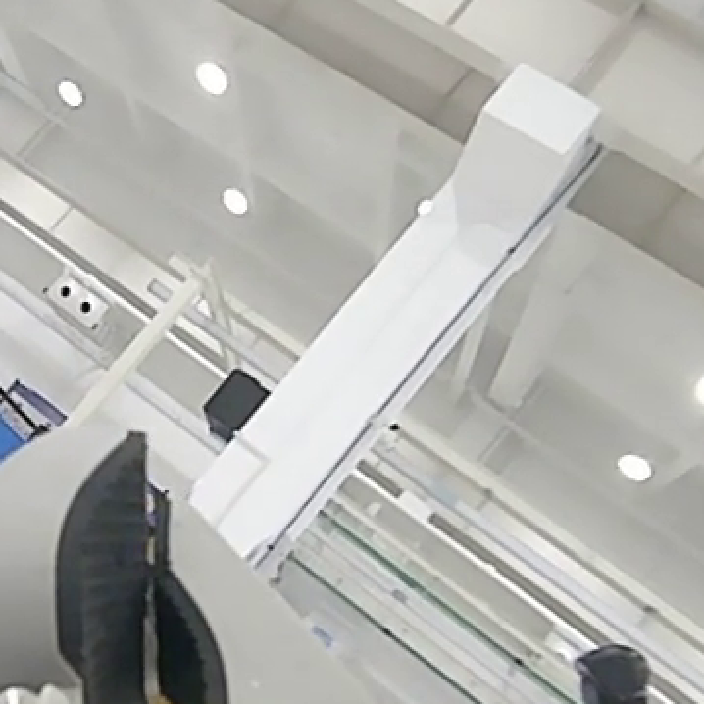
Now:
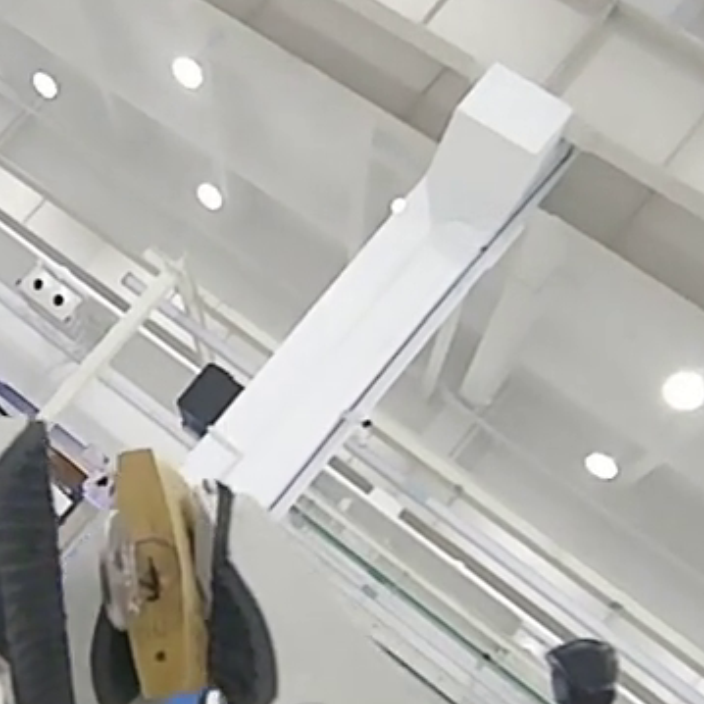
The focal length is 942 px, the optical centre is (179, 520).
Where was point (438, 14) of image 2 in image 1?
[462, 15]
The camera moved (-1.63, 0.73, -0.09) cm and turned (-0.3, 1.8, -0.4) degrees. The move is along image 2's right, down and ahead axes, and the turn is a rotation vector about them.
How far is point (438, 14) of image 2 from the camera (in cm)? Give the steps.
In image 1: (462, 15)
Lens distortion: too large to triangulate
Depth: about 585.1 cm
